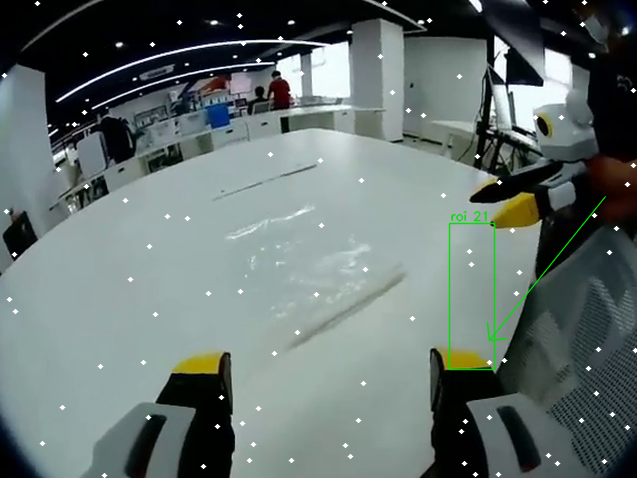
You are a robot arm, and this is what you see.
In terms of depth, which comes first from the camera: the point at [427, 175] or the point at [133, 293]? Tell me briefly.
Looks like the point at [133, 293].
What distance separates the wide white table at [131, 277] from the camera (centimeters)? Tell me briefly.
Roughly 29.0cm from the viewpoint.
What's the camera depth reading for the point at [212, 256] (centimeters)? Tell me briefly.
Maybe 32.6cm.
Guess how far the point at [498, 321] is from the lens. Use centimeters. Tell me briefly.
It's roughly 19.7cm from the lens.
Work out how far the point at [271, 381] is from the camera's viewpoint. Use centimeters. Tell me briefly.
Its depth is about 17.6cm.
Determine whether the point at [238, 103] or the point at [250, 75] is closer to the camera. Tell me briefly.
the point at [238, 103]
